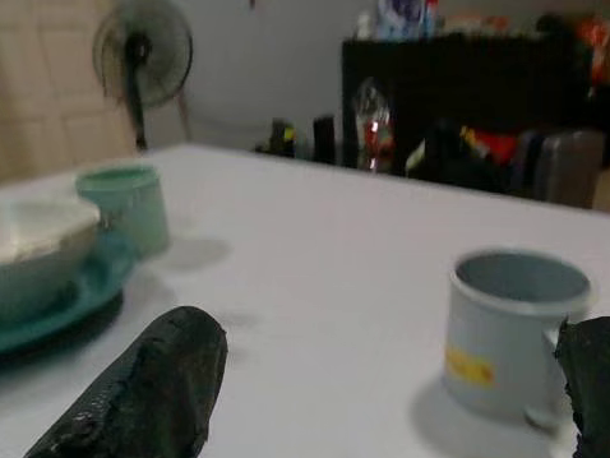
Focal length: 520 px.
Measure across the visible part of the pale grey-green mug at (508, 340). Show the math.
Actual size ≈ 10.1 cm
Opposite edges: (490, 414), (531, 251)
Apparent size = sqrt((531 - 490)^2 + (414 - 251)^2) = 168 px
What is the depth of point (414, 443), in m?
0.275
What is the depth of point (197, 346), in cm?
8.7
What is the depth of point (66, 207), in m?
0.423
